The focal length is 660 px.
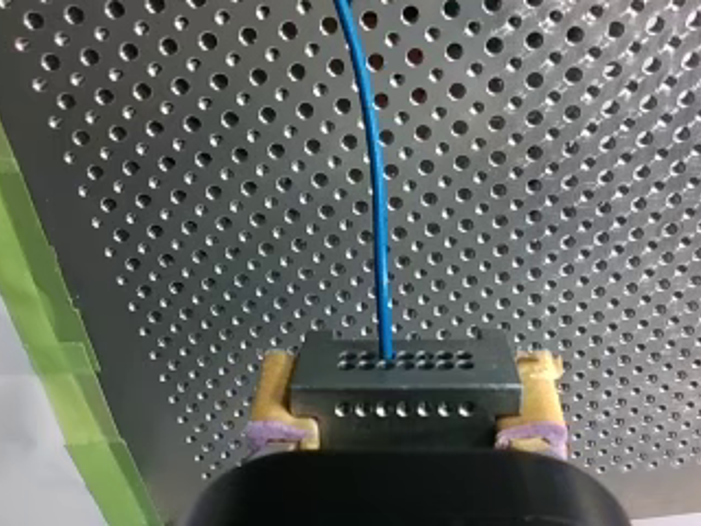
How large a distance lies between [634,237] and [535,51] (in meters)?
0.131

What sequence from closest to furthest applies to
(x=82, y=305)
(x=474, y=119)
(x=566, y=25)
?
(x=566, y=25), (x=474, y=119), (x=82, y=305)

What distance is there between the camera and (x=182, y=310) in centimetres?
42.4

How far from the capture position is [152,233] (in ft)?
1.296

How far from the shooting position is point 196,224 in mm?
390

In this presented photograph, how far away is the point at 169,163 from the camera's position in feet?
1.219

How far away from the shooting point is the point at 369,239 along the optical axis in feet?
1.286

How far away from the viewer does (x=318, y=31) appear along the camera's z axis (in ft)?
1.084

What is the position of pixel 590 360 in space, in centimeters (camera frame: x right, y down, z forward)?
(16.3, 6.6, 43.7)

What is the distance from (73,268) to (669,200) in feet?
1.160

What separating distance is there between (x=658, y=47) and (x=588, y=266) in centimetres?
13.1

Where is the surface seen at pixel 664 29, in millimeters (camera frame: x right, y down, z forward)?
(156, -116, 322)

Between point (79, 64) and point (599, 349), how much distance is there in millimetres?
350

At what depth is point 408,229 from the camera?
388 mm

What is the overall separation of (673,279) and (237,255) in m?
0.269

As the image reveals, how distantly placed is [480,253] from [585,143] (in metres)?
0.087

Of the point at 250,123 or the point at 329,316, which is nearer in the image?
the point at 250,123

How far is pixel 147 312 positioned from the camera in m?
0.426

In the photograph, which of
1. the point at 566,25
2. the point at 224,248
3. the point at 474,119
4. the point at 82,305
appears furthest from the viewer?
the point at 82,305

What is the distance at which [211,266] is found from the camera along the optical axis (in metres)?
0.405

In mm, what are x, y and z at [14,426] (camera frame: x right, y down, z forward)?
(-237, 116, 485)

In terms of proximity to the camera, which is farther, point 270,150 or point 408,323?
point 408,323

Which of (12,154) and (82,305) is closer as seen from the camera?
(12,154)
